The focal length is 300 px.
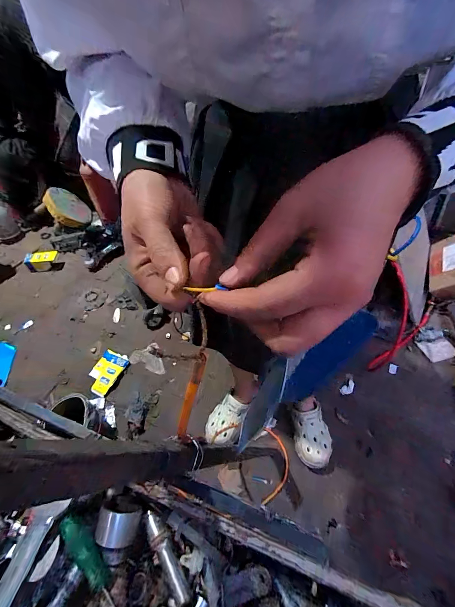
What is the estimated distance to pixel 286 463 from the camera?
0.95 metres

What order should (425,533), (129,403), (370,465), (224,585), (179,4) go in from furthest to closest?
(129,403) → (370,465) → (425,533) → (224,585) → (179,4)

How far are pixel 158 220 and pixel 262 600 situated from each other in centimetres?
31.8

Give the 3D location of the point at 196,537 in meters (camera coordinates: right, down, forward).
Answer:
(-0.028, 0.217, 0.276)

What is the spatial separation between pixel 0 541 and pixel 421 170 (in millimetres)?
455

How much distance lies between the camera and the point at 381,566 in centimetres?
78.2

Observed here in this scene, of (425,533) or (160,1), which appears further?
(425,533)

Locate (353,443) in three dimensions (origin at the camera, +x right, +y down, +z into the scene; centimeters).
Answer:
(42.6, 47.6, 101.0)

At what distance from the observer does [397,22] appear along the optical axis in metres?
0.18

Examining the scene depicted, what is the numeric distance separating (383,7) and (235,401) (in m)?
0.95

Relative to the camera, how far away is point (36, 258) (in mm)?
1618

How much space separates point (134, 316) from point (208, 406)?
555 mm

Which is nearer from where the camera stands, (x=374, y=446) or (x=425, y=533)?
(x=425, y=533)

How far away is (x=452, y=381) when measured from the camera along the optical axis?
3.515ft

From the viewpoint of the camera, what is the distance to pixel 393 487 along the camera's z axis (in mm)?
920

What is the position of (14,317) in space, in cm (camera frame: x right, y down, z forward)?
(-100.0, 6.4, 140.1)

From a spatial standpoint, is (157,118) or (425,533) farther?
(425,533)

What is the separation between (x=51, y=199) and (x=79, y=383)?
1.19 meters

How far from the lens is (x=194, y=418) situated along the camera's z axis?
1067 millimetres

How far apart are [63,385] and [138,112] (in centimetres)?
114.6

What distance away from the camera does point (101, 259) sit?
1636 millimetres

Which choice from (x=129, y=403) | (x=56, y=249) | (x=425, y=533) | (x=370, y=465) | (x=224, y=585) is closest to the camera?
(x=224, y=585)

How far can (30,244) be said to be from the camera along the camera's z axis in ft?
5.79
